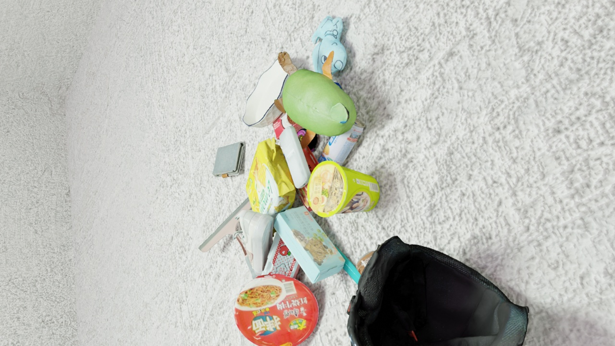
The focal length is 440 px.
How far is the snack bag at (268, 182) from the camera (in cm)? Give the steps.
Opposite edges: (258, 143), (282, 211)
Actual size ≈ 17.9 cm
Apparent size = √((282 − 258)² + (211 − 143)²) = 72 px
Distance from the camera = focal length × actual size ÷ apparent size = 440 × 17.9 ÷ 72 = 109.4 cm
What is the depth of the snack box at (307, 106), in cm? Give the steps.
Opposite edges: (274, 103), (350, 103)
Actual size ≈ 18.5 cm
Apparent size = 350 − 274 = 76 px
Distance from the camera = focal length × actual size ÷ apparent size = 440 × 18.5 ÷ 76 = 107.1 cm
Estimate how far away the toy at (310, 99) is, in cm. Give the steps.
Opposite edges: (331, 51), (331, 136)
Actual size ≈ 18.4 cm
Apparent size = 136 − 51 = 85 px
Distance from the camera = focal length × actual size ÷ apparent size = 440 × 18.4 ÷ 85 = 95.2 cm
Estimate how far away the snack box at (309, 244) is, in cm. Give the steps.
Opposite edges: (286, 210), (331, 276)
Actual size ≈ 17.8 cm
Apparent size = √((331 − 286)² + (276 − 210)²) = 80 px
Distance from the camera = focal length × actual size ÷ apparent size = 440 × 17.8 ÷ 80 = 97.9 cm
